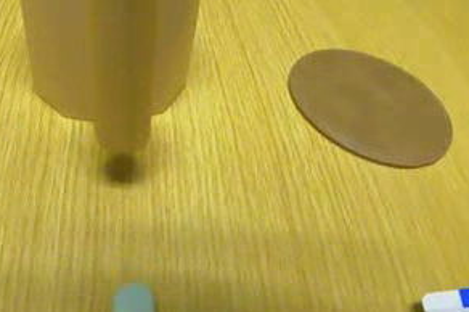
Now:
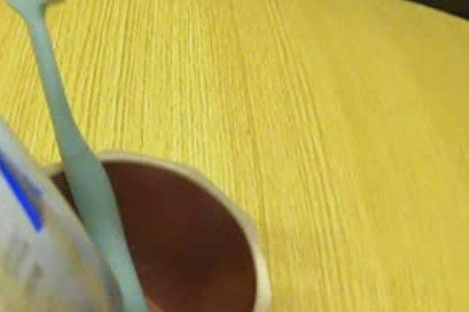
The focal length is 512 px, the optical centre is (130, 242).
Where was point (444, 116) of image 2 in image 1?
out of view
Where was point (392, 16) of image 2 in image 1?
out of view
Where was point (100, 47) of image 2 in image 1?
out of view
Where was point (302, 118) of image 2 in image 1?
out of view
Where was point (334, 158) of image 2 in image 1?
out of view
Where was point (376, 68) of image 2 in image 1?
out of view
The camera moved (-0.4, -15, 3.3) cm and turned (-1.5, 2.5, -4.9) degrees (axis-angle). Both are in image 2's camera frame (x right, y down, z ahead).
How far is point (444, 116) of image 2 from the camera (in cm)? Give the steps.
Same point in image 1: out of view, so can't triangulate
Depth by eye ≈ 32.0 cm
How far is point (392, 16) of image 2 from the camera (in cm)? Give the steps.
Same point in image 1: out of view, so can't triangulate
Depth by eye ≈ 39.2 cm
